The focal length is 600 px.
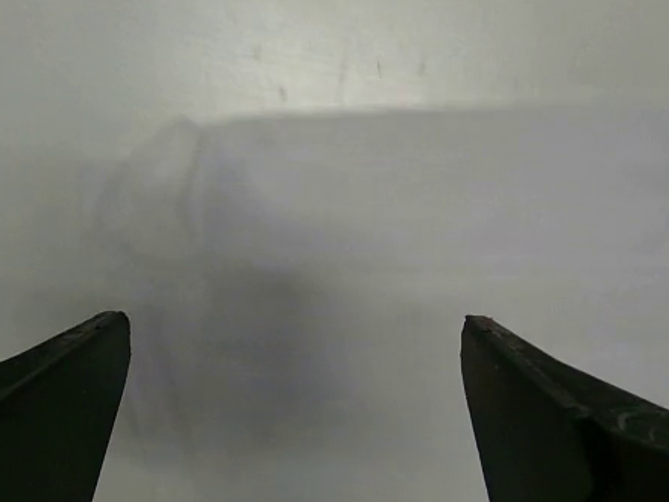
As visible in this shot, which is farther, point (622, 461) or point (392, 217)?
point (392, 217)

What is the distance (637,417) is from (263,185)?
7.57 inches

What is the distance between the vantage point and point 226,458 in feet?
0.885

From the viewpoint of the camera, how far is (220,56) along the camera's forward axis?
244 millimetres

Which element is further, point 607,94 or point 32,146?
point 607,94

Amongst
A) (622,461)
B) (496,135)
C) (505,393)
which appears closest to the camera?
(622,461)

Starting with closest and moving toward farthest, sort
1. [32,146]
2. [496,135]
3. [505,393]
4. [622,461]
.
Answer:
[622,461] < [505,393] < [32,146] < [496,135]

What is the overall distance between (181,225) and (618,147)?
19.6cm

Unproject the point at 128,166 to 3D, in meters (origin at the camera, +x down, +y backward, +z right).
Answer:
(-0.035, -0.246, -0.086)

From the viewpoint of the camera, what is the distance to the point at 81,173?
245mm

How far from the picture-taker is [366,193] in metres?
0.259

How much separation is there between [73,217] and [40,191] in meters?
0.017

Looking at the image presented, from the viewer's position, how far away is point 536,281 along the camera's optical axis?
0.274 metres

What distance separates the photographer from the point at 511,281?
0.273 meters

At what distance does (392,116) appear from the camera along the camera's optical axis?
0.839ft

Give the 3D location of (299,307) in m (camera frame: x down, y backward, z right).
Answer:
(0.025, -0.263, -0.015)

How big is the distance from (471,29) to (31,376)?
0.222 meters

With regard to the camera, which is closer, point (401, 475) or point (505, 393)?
point (505, 393)

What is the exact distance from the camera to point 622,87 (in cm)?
26.5

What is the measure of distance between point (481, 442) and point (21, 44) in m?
0.226

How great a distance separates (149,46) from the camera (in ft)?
0.789

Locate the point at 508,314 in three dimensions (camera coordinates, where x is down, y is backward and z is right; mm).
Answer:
(29, -275, 80)

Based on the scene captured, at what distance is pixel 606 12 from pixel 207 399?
24.3cm
